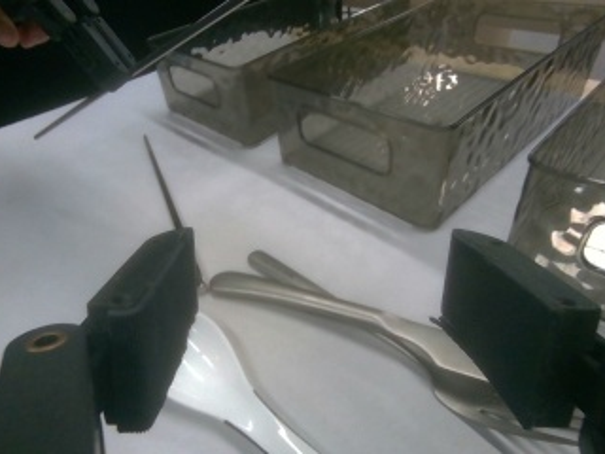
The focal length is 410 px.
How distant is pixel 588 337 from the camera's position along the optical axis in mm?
69

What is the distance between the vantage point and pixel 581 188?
0.185 metres

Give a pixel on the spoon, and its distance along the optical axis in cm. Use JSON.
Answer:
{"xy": [220, 377], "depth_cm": 20.7}

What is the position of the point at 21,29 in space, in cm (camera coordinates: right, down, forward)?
(-17.1, -12.0, 24.0)

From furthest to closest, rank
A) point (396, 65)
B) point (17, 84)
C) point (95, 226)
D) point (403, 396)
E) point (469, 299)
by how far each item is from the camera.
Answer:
1. point (17, 84)
2. point (396, 65)
3. point (95, 226)
4. point (403, 396)
5. point (469, 299)

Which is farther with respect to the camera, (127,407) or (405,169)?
(405,169)

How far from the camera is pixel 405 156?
0.826ft

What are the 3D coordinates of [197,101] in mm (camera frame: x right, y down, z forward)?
(-103, -123, 399)

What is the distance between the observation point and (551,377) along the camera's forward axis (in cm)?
7.1

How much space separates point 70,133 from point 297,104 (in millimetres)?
290

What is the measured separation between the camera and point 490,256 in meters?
0.086

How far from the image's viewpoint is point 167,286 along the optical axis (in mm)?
77

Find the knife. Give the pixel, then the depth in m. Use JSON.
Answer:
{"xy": [356, 316], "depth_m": 0.227}

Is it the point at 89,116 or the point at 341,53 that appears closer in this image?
the point at 341,53

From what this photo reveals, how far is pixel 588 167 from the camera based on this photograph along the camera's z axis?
1.018 feet

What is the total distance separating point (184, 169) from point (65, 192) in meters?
0.107

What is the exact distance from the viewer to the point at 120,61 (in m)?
0.262

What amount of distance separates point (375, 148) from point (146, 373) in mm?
229

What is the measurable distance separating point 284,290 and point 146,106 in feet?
1.101
